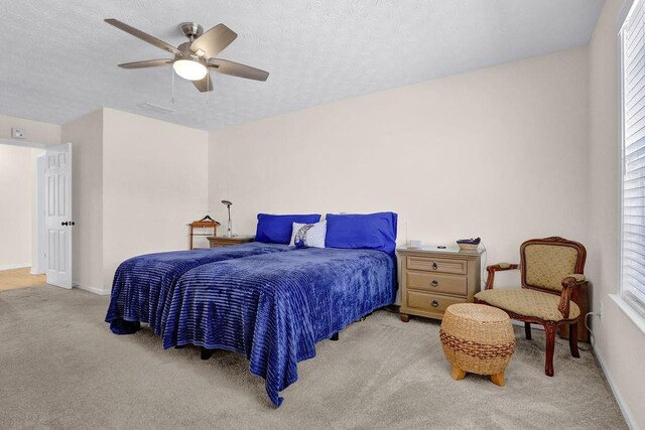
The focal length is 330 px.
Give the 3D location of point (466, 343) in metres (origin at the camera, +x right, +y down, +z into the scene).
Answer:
(0.87, 0.78, 2.01)

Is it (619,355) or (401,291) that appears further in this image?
(401,291)

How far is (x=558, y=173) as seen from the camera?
2.91 metres

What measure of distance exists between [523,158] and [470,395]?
2.18 m

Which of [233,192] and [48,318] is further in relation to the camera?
[233,192]

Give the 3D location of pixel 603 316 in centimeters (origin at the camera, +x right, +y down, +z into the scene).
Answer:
(187, 68, 221)

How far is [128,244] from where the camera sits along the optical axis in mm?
4609

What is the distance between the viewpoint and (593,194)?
2633 millimetres

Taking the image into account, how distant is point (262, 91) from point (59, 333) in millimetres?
3090

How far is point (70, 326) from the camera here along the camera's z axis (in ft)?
10.1

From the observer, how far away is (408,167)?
3.69 m

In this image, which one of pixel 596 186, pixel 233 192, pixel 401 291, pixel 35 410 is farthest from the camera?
pixel 233 192

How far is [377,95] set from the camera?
3889mm

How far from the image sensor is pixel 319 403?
184 cm

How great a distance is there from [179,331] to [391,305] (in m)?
2.25

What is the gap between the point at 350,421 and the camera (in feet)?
5.50

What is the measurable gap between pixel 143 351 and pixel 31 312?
6.60 ft

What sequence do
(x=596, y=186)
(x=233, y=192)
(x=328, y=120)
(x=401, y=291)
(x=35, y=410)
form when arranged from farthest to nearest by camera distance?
(x=233, y=192)
(x=328, y=120)
(x=401, y=291)
(x=596, y=186)
(x=35, y=410)

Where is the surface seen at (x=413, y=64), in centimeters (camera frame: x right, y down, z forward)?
(87, -143, 316)

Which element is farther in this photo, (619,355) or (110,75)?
(110,75)

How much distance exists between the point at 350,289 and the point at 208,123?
374 centimetres

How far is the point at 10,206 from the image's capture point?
246 inches

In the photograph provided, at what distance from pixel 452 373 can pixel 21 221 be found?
791 cm
